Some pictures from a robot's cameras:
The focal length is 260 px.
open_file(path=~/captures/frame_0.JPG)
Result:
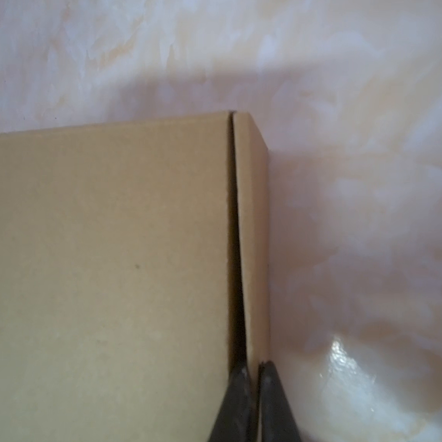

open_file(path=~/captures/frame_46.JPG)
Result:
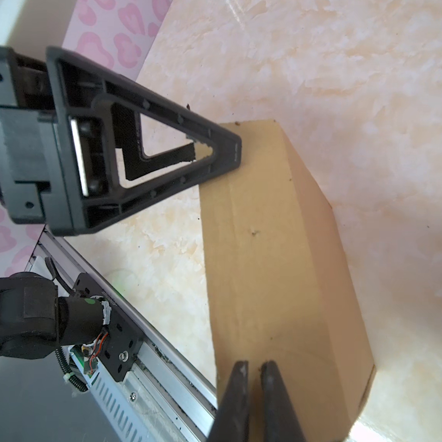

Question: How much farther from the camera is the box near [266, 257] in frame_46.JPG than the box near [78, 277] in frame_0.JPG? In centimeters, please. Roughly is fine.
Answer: 2 cm

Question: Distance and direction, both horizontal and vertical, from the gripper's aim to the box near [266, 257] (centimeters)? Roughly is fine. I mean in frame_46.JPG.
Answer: right: 1 cm / up: 2 cm

